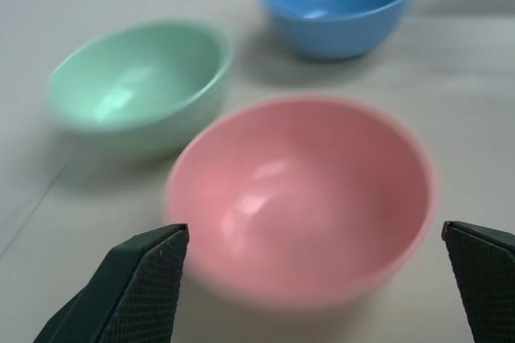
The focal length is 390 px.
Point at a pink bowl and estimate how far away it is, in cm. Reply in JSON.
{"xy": [303, 195], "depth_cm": 24.6}
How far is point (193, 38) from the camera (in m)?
0.315
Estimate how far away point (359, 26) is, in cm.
29.8
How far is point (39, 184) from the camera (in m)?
0.293
